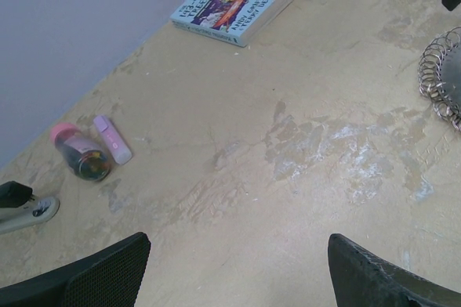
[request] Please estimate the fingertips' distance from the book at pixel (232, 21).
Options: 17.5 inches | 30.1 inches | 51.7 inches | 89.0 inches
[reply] 17.5 inches
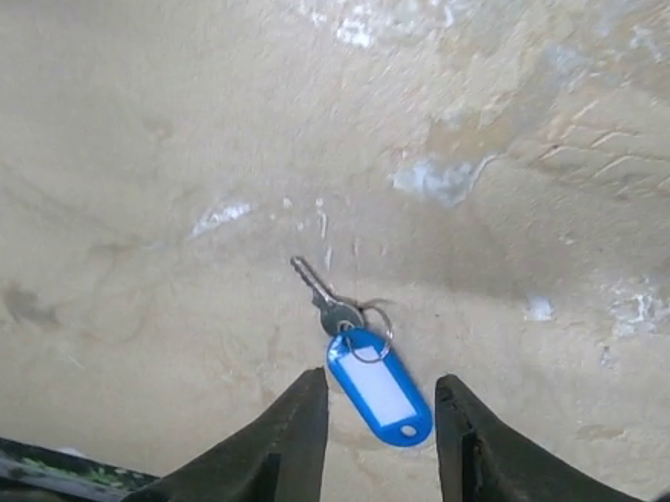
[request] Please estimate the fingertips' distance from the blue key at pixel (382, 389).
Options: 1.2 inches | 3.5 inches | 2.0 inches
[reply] 2.0 inches
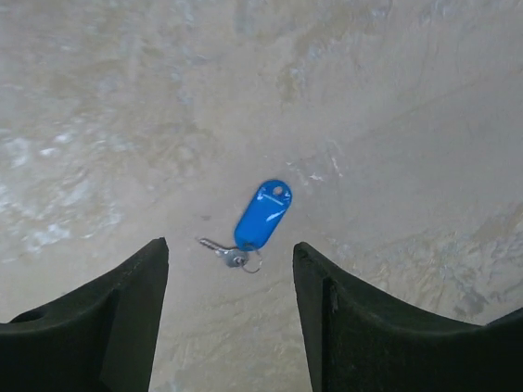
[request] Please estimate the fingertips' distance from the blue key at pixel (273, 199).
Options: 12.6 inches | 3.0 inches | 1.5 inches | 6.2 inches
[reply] 3.0 inches
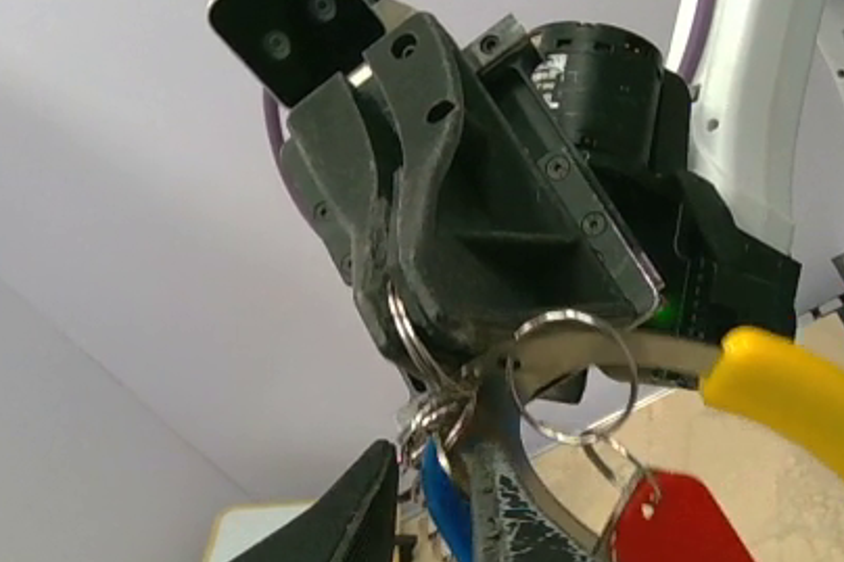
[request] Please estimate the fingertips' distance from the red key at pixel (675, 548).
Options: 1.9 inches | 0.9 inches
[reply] 1.9 inches
